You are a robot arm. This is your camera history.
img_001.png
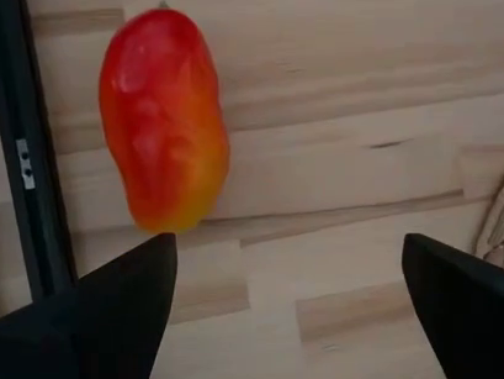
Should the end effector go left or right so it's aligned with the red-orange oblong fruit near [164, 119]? left
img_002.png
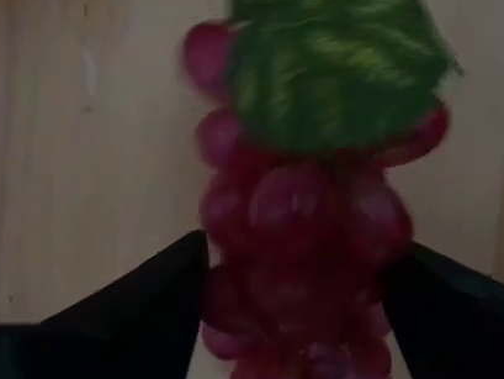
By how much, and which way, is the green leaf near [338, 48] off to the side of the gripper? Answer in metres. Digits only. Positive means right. 0.005
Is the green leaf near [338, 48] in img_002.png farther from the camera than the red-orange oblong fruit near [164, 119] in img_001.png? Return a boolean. false
